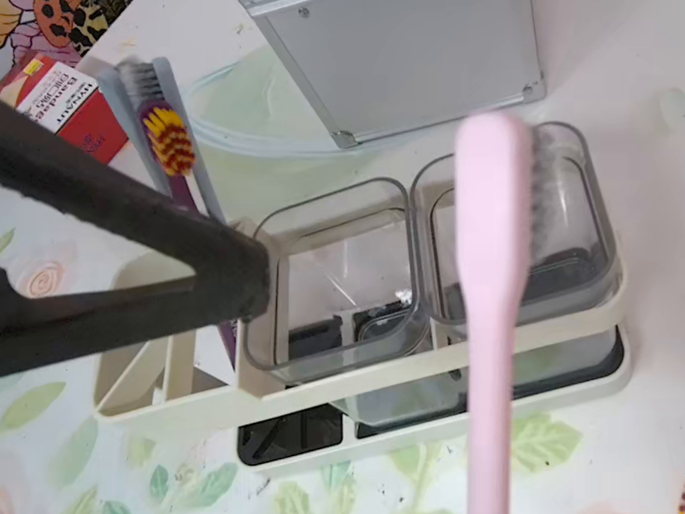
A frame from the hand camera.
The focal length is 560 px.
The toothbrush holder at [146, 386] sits 261 mm from the camera.
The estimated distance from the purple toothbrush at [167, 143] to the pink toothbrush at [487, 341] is 174 mm.
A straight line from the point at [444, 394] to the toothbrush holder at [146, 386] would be 135 mm long.
